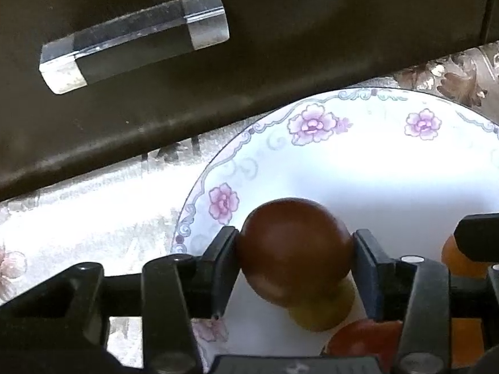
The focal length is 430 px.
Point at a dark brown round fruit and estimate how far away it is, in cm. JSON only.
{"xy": [293, 251], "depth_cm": 12.9}
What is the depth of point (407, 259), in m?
0.111
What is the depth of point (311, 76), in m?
0.248
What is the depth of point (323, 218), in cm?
13.6
